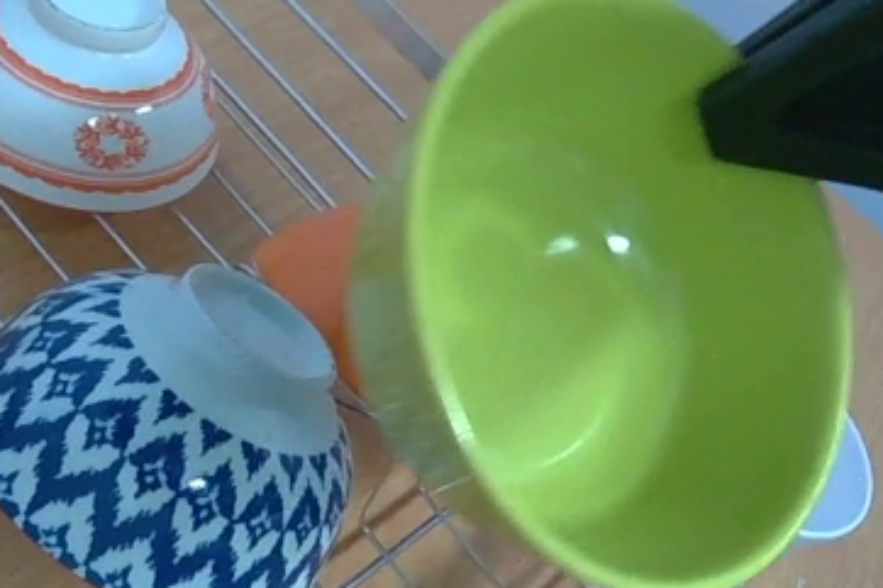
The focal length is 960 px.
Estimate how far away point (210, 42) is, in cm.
50.6
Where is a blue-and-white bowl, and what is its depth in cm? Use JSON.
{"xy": [154, 435], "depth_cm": 22.4}
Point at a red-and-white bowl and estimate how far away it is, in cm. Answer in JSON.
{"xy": [79, 81], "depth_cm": 35.3}
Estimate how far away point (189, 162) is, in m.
0.392
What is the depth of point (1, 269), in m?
0.374
